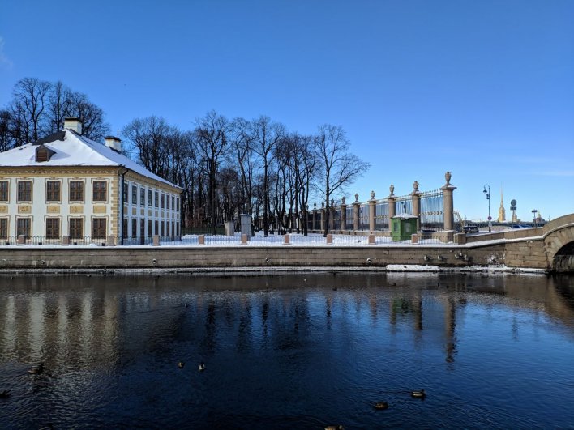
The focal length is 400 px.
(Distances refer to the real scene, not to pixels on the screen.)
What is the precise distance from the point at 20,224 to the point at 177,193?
63.6ft

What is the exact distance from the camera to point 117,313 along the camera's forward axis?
1633 centimetres

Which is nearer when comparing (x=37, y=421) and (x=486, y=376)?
(x=37, y=421)

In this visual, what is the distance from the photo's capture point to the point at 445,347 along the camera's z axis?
11.8 metres

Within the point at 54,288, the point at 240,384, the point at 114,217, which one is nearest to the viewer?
the point at 240,384

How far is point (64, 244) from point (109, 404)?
27420 millimetres

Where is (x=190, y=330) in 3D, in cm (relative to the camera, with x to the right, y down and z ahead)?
(-327, 395, 1366)

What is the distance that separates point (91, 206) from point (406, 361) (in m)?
31.4

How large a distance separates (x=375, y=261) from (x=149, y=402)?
24894 mm

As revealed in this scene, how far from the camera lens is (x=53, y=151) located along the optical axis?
34688 mm

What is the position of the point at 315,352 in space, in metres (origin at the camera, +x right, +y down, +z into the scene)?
(0.81, 3.90, 11.35)

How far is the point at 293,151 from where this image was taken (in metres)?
54.4

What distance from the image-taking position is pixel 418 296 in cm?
1981

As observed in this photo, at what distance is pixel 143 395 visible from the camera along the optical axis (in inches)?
337

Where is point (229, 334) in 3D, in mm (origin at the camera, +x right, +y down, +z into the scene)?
(-1886, 3932, 13234)

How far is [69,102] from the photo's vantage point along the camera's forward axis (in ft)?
163

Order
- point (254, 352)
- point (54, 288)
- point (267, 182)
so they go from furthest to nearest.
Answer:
point (267, 182) → point (54, 288) → point (254, 352)

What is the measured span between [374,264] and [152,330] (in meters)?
20.9

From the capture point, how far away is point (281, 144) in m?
54.8

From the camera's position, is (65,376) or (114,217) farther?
(114,217)

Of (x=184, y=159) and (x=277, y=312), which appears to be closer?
(x=277, y=312)

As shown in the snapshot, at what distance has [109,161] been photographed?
113 ft

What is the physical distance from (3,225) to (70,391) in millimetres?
32230
